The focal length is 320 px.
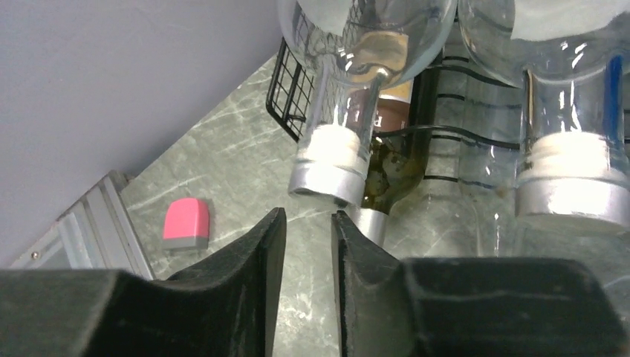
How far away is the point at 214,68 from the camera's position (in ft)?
1.251

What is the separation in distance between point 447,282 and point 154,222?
39.1 cm

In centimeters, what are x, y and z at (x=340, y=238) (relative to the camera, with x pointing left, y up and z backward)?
(-0.6, -1.9, -10.3)

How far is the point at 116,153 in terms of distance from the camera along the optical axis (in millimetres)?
390

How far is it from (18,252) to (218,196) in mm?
290

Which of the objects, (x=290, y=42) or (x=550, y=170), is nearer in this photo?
(x=550, y=170)

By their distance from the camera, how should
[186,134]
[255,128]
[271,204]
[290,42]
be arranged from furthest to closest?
[186,134] → [255,128] → [271,204] → [290,42]

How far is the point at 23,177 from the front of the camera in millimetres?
344

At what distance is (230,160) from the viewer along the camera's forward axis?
0.360 metres

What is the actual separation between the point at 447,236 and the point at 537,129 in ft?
0.530

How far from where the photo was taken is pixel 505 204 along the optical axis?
263 mm

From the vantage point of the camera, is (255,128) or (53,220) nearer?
(255,128)

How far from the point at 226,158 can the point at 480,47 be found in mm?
279

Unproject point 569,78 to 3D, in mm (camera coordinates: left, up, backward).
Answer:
(-100, 39, -128)

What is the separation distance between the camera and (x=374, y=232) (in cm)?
23.2

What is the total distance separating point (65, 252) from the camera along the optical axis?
1.270ft

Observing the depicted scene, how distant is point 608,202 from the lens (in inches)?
4.14

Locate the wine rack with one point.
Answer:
(291, 103)
